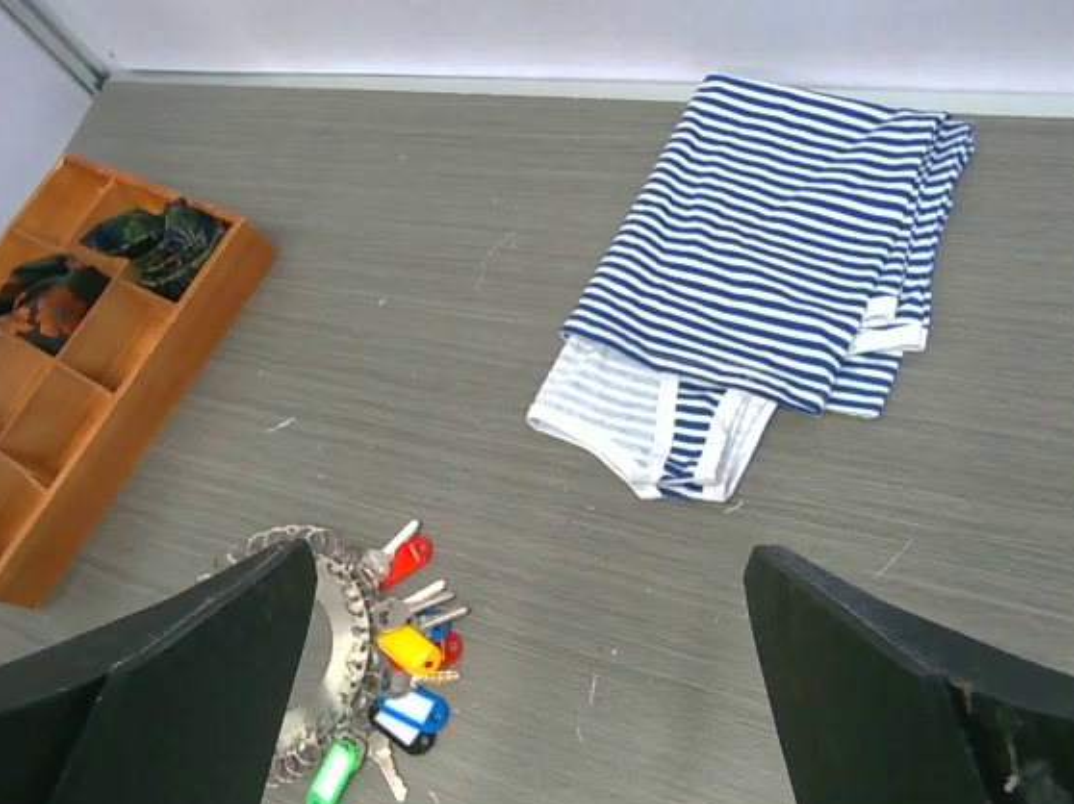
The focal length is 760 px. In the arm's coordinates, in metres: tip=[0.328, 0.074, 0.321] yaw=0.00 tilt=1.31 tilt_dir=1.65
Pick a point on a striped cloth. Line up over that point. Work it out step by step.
Striped cloth: at (761, 283)
Going straight down, the gripper lands at: (682, 723)
Error right in the image ~ 0.074 m
Error up in the image ~ 0.267 m
Image right, in the arm's axes = (cos(yaw), sin(yaw)) = (cos(0.00), sin(0.00)) = (1.000, 0.000)
Image up, in the arm's axes = (-sin(yaw), cos(yaw)) = (0.000, 1.000)
Move = error right * image right + error up * image up = 0.074 * (1.000, 0.000) + 0.267 * (0.000, 1.000) = (0.074, 0.267) m
Goal = tip + move = (0.328, 0.074) + (0.074, 0.267) = (0.402, 0.341) m
Distance to move = sqrt(0.074**2 + 0.267**2) = 0.277 m
Lined up before moving (within 0.02 m)? 0.277 >= 0.02, so no
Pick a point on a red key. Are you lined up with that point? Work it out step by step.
Red key: at (414, 552)
Going straight down, the gripper lands at: (682, 723)
Error right in the image ~ -0.168 m
Error up in the image ~ 0.112 m
Image right, in the arm's axes = (cos(yaw), sin(yaw)) = (cos(0.00), sin(0.00)) = (1.000, 0.000)
Image up, in the arm's axes = (-sin(yaw), cos(yaw)) = (0.000, 1.000)
Move = error right * image right + error up * image up = -0.168 * (1.000, 0.000) + 0.112 * (0.000, 1.000) = (-0.168, 0.112) m
Goal = tip + move = (0.328, 0.074) + (-0.168, 0.112) = (0.160, 0.186) m
Distance to move = sqrt((-0.168)**2 + 0.112**2) = 0.202 m
Lined up (within 0.02 m)? 0.202 >= 0.02, so no
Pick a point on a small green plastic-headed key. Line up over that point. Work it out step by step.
Small green plastic-headed key: at (341, 764)
Going straight down, the gripper lands at: (682, 723)
Error right in the image ~ -0.208 m
Error up in the image ~ -0.020 m
Image right, in the arm's axes = (cos(yaw), sin(yaw)) = (cos(0.00), sin(0.00)) = (1.000, 0.000)
Image up, in the arm's axes = (-sin(yaw), cos(yaw)) = (0.000, 1.000)
Move = error right * image right + error up * image up = -0.208 * (1.000, 0.000) + (-0.020) * (0.000, 1.000) = (-0.208, -0.020) m
Goal = tip + move = (0.328, 0.074) + (-0.208, -0.020) = (0.120, 0.054) m
Distance to move = sqrt((-0.208)**2 + (-0.020)**2) = 0.209 m
Lined up before moving (within 0.02 m)? 0.209 >= 0.02, so no
